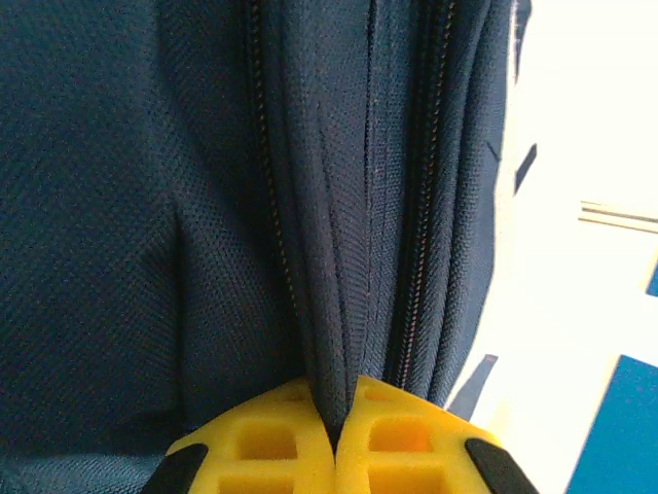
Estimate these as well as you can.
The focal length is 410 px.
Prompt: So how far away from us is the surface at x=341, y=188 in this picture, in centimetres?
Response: around 6.7 centimetres

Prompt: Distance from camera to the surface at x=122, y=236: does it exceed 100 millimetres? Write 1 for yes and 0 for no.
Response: 0

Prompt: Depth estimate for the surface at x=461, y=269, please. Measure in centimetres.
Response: around 9.2 centimetres

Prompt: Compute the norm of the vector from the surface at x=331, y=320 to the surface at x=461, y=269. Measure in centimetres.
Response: around 4.0 centimetres

